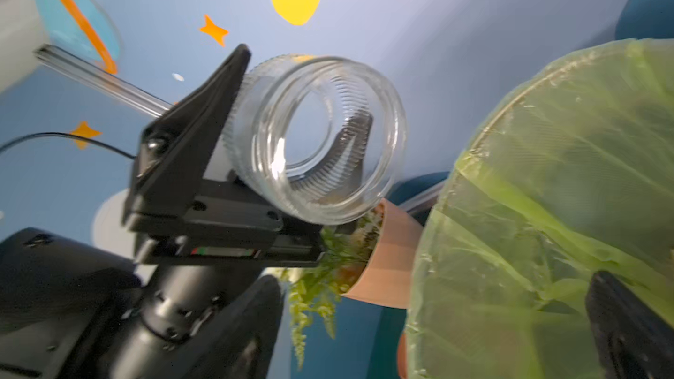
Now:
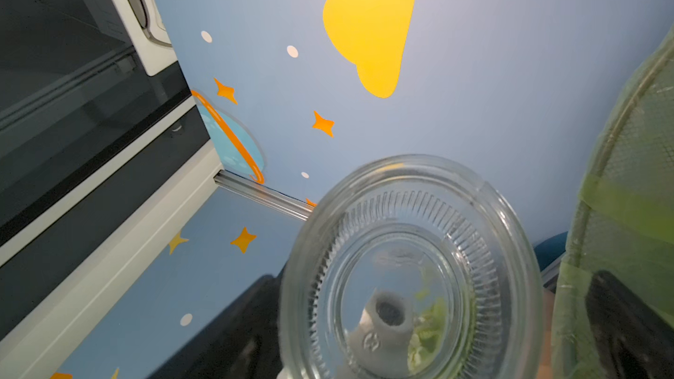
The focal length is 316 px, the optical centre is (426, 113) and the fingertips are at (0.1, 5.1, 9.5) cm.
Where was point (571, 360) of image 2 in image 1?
[424, 273]
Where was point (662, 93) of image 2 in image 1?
[526, 108]
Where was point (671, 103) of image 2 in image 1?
[529, 115]
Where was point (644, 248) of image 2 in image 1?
[487, 205]
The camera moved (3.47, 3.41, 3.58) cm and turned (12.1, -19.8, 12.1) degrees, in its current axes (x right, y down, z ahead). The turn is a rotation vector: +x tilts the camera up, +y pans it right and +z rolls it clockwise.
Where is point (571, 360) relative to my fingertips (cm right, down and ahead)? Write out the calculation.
Match in image 1: (424, 273)
Lens distortion: small, but non-square pixels can throw off triangulation
Depth by eye: about 18.1 cm
Right of the camera: about 8.3 cm
Down from the camera: about 13.2 cm
From the fingertips = (right, down, depth) - fingertips = (8.3, 13.2, 18.1) - (0.1, 5.1, 9.5) = (8.2, 8.1, 8.6) cm
Between the fingers? no
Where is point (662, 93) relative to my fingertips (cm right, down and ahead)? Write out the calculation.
Match in image 1: (526, 108)
Lens distortion: small
Corrected for the turn = (526, 108) rotated by (-12.1, 19.8, -12.1) degrees = (673, 143)
Parallax in y = 143 - 93 = 50 px
Pixels from centre = 143 - 113 = 30 px
Depth = (focal length * move down - pixels from centre * move ahead) / parallax = (316 * 3.41 - 30 * 3.58) / 50 = (1077.56 - 107.4) / 50 = 970.16 / 50 = 19.4 cm
Right of the camera = (x - centre x) * depth / focal length = (662 - 426) * 19.4 / 316 = 14.5 cm
Down from the camera = (y - centre y) * depth / focal length = (93 - 113) * 19.4 / 316 = -1.2 cm
From the fingertips = (right, down, depth) - fingertips = (14.5, -1.2, 19.4) - (0.1, 5.1, 9.5) = (14.4, -6.3, 9.9) cm
Between the fingers? no
